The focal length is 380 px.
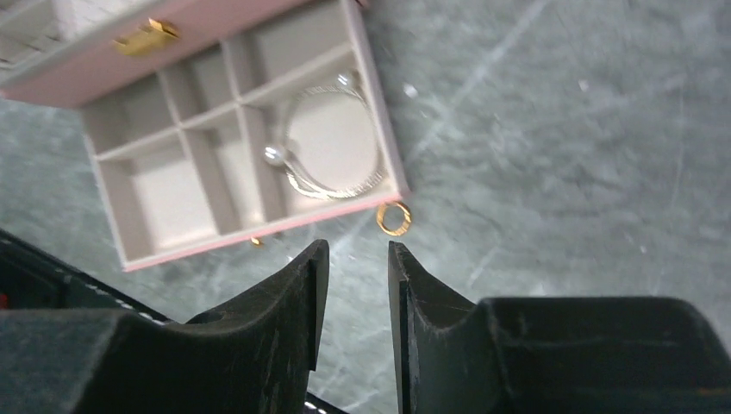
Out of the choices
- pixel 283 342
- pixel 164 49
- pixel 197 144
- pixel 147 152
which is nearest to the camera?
pixel 283 342

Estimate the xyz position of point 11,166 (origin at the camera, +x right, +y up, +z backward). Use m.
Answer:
(-0.342, 0.036, -0.351)

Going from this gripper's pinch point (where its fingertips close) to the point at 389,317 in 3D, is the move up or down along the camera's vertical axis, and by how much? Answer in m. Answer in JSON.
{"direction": "down", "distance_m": 0.056}

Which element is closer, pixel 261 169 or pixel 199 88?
pixel 261 169

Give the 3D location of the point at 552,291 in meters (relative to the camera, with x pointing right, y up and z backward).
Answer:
(0.105, -0.050, -0.218)

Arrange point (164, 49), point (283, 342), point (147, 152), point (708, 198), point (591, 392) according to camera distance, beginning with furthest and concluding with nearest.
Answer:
point (147, 152) → point (164, 49) → point (708, 198) → point (283, 342) → point (591, 392)

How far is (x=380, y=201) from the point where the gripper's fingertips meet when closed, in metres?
0.068

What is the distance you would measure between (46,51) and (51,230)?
0.656 ft

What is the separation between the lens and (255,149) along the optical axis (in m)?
0.240

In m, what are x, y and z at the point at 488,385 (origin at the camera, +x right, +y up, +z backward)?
(0.011, -0.017, -0.035)

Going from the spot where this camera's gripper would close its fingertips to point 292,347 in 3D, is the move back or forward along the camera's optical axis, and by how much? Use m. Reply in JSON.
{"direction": "back", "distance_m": 0.062}

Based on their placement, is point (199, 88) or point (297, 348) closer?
point (297, 348)

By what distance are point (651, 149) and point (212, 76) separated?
277 millimetres

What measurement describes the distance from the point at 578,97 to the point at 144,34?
0.243 metres

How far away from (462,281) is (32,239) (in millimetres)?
396

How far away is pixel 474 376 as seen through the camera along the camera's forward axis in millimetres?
39

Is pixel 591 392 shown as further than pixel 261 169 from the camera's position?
No

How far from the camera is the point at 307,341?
107 millimetres

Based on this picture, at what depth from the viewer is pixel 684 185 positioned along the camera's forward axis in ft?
0.639

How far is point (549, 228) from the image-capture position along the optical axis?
216 mm

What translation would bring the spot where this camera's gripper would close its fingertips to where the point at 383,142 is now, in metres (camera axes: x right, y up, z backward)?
(0.012, 0.054, -0.060)

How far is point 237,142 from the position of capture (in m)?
0.265

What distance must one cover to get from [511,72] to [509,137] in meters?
0.037

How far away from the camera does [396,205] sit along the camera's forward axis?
24.1 centimetres

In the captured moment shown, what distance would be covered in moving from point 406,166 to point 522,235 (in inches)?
3.22

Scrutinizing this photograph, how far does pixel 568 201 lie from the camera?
0.212 meters

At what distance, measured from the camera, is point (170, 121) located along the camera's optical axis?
11.00 inches
